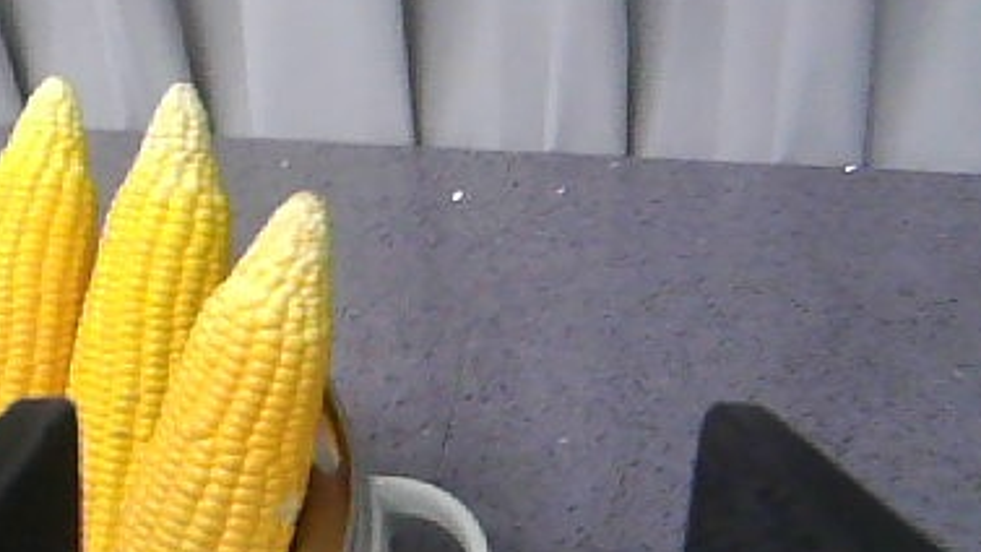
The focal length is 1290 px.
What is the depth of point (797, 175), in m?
0.721
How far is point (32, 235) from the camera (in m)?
0.414
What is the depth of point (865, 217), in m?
0.683
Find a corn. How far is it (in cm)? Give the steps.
Pixel: (219, 480)
Endpoints: (131, 486), (293, 533)
Size in the image = sqrt((293 - 131)^2 + (533 - 486)^2) = 169 px
Actual size ≈ 4.6 cm
Depth = focal length * actual size / size in the image = 1290 * 4.6 / 169 = 35.1 cm
